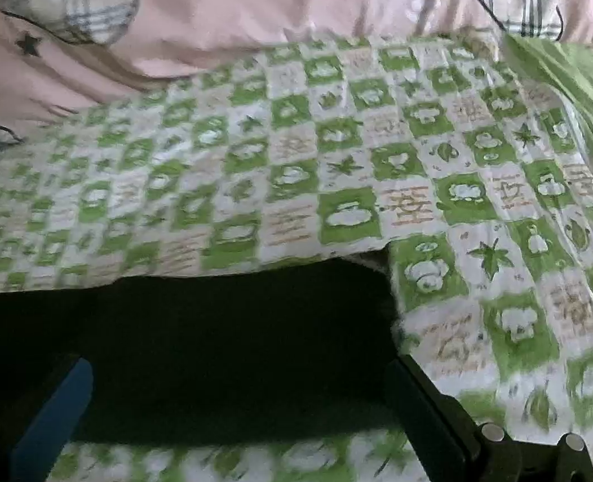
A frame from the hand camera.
Measured in 3D, the distance from the pants at x=230, y=336 to point x=287, y=85 is 10 inches.
From the camera's viewpoint, the farther of the pants at x=230, y=336 and the sheet at x=354, y=178 is the sheet.
The photo places point x=431, y=172 at a depth of 9 inches.
